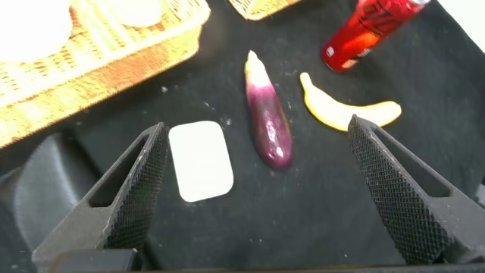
The estimated width of the white soap @ [198, 141] is 6.1 centimetres.
Looking through the camera, the white soap @ [198, 141] is about 27.6 centimetres away.
A ruler laid along the white soap @ [198, 141] would read about 8.5 centimetres.
